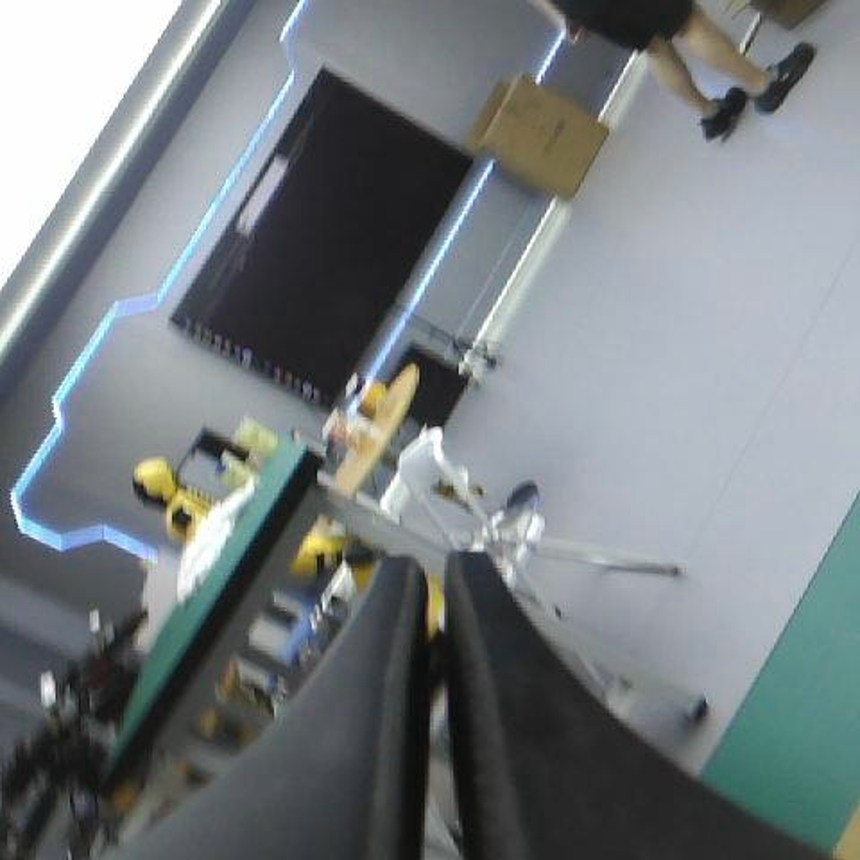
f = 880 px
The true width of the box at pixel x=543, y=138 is eighty-one centimetres.
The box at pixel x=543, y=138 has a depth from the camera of five hundred ninety-one centimetres.
